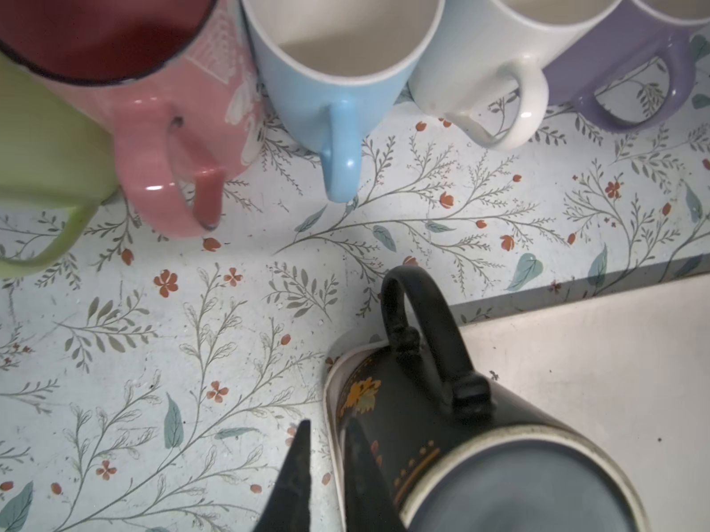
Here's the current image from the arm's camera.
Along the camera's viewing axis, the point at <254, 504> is 8 in out.
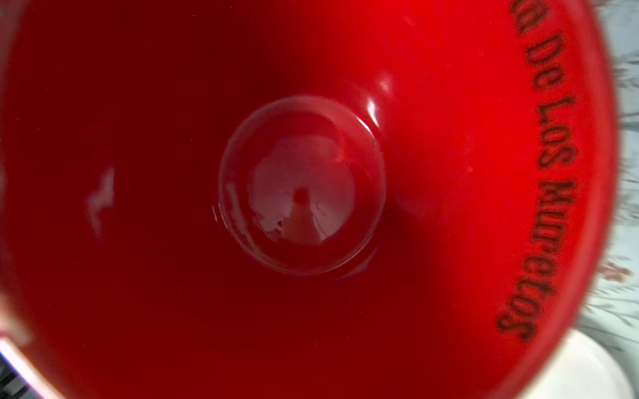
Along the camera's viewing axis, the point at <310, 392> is 3 in out.
